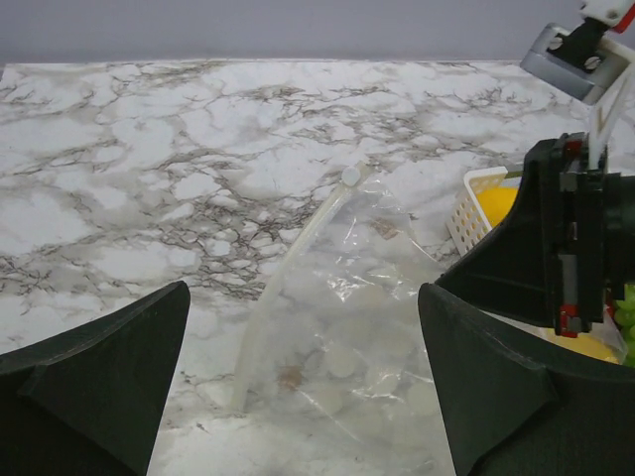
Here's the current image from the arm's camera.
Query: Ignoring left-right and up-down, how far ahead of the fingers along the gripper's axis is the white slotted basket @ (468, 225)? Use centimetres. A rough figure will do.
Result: 23
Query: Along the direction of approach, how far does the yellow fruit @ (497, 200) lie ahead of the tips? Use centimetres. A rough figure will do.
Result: 25
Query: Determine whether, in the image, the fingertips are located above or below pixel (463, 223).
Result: below
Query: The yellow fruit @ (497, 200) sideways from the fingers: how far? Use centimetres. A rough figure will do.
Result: 22 to the right
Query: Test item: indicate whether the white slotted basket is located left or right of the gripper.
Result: right
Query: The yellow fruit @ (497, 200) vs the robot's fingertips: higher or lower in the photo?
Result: higher
